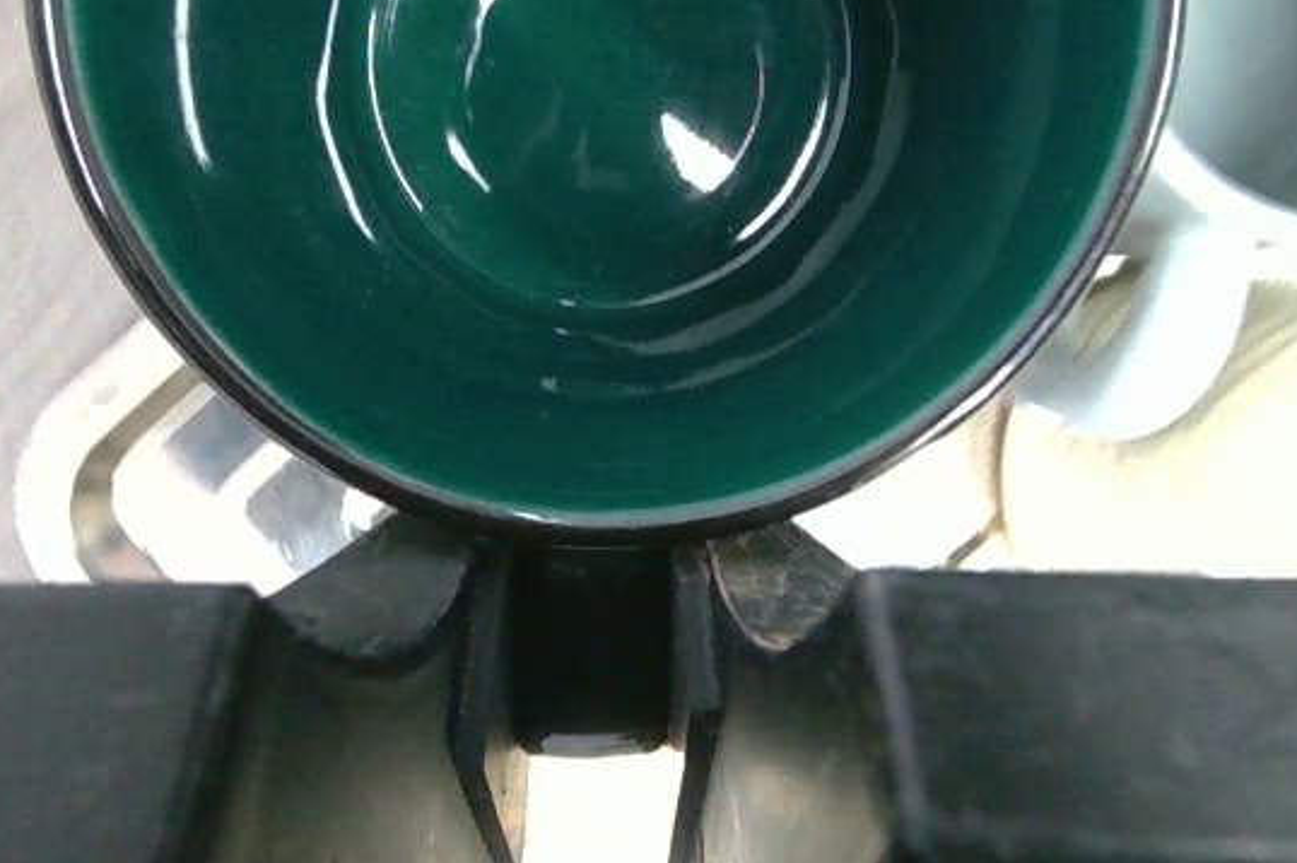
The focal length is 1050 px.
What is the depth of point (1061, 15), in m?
0.101
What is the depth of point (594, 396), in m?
0.123
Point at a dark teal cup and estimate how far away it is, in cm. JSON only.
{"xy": [606, 34], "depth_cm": 13.5}
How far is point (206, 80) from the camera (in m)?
0.110
